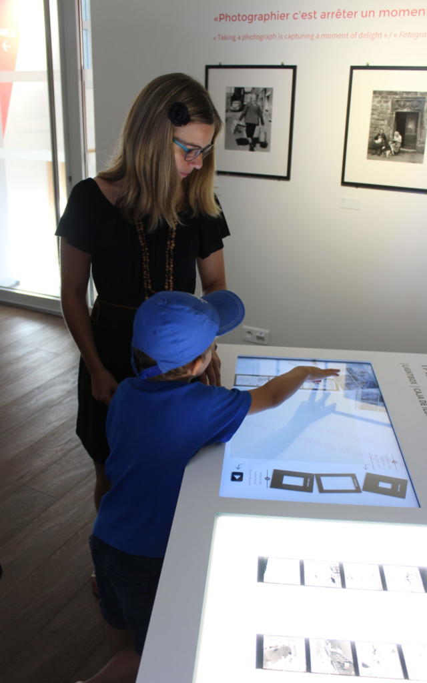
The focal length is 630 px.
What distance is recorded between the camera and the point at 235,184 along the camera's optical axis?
3705 mm

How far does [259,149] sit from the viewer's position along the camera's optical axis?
3559 mm

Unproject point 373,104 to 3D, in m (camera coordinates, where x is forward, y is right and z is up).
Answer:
(3.19, 0.81, 1.20)

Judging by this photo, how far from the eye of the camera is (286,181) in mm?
3553

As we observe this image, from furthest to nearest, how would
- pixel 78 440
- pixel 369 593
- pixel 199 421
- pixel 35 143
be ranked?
pixel 35 143, pixel 78 440, pixel 199 421, pixel 369 593

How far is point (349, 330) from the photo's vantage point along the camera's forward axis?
3650 millimetres

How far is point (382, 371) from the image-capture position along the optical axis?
1.92 m

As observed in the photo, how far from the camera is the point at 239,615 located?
106 cm

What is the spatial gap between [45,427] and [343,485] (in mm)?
2335

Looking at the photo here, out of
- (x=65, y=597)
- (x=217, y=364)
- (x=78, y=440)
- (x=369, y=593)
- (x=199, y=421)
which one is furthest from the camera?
(x=78, y=440)

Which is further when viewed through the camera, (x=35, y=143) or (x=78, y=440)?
(x=35, y=143)

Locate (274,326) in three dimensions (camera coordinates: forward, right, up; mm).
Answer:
(3881, 374, 92)

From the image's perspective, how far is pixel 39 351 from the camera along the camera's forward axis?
4.37 m

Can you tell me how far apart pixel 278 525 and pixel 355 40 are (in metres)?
2.73

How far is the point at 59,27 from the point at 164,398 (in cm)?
394

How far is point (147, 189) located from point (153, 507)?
2.68 feet

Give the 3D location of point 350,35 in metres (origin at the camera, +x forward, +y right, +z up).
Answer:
(3.15, 0.68, 1.52)

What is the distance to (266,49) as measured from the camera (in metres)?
3.38

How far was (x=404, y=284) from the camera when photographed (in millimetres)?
3416

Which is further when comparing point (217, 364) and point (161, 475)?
point (217, 364)

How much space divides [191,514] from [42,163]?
4212 millimetres

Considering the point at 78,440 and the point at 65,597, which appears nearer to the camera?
the point at 65,597

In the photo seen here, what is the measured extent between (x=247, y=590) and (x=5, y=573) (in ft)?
5.05
